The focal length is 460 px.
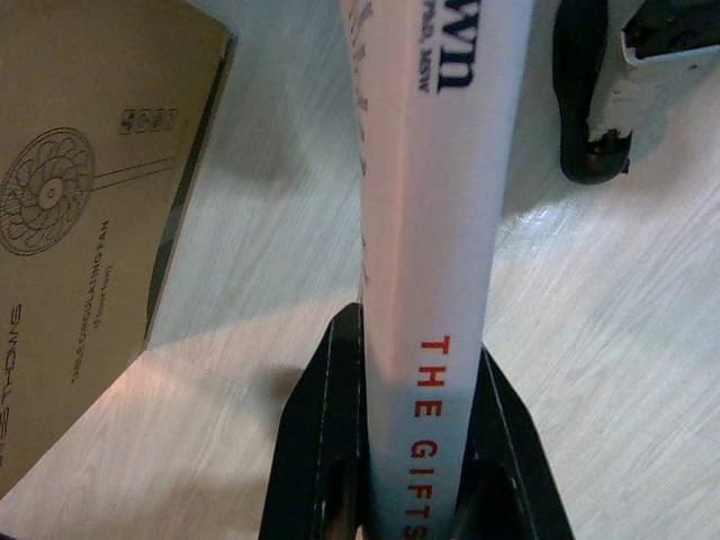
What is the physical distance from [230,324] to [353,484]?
1.778ft

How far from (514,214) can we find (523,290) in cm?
8.8

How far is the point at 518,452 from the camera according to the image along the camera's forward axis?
68 mm

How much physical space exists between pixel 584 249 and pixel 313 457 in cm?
51.0

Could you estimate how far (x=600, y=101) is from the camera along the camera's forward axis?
1.288 feet

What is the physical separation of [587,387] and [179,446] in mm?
539

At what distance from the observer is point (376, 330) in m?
0.06

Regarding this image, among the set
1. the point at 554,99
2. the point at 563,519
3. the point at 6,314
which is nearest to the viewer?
the point at 563,519

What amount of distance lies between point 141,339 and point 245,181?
23.5 centimetres

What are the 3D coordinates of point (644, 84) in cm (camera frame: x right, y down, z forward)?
(21.2, -13.8, 34.3)

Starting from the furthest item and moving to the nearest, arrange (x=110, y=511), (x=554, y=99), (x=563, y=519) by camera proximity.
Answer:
1. (x=110, y=511)
2. (x=554, y=99)
3. (x=563, y=519)

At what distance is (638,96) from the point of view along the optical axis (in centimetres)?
36.3

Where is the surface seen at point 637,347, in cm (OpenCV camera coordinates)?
(31.5, 9.1, 52.3)

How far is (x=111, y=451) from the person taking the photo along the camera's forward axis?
64.5 cm

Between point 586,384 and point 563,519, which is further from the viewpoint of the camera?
point 586,384

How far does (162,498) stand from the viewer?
0.65 m

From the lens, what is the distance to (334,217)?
0.53m

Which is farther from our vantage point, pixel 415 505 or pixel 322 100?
pixel 322 100

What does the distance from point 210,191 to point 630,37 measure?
1.414ft

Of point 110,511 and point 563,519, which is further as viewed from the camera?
point 110,511

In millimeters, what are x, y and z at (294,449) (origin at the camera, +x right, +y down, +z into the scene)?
(-10, 27, 67)

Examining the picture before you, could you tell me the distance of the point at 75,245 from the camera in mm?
339

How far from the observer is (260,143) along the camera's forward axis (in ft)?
1.71
